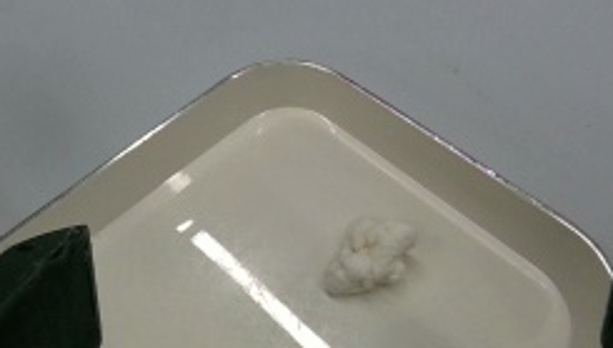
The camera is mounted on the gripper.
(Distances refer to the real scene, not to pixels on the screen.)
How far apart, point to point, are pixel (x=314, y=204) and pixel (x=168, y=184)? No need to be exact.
approximately 0.05m

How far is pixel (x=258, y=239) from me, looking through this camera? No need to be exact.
approximately 0.18m

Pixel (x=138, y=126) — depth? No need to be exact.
approximately 0.22m

